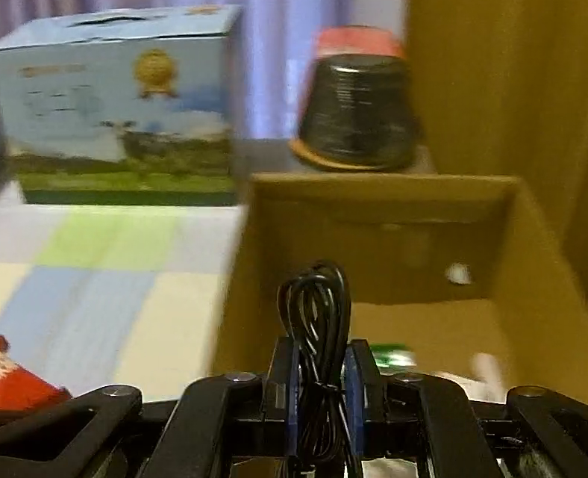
What's the camera's distance to the surface at (20,176)? Answer in meters. Roughly is fine.
0.62m.

What's the camera depth reading for the surface at (39,317)? Answer in meters. Roughly is fine.
0.49m.

the depth at the surface at (309,326)? Answer in meters. Roughly is fine.
0.15m.

